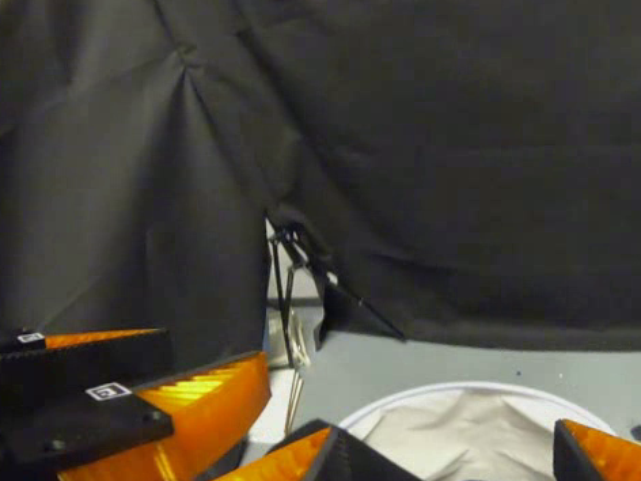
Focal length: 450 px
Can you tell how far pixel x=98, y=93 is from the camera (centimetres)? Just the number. 85.5
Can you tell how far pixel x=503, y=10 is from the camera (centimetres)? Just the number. 65.0
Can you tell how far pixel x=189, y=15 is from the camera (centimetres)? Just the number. 89.9
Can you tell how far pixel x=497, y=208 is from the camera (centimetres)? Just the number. 92.9
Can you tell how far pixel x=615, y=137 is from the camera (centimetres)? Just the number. 70.0
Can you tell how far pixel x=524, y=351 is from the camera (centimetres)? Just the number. 136.0
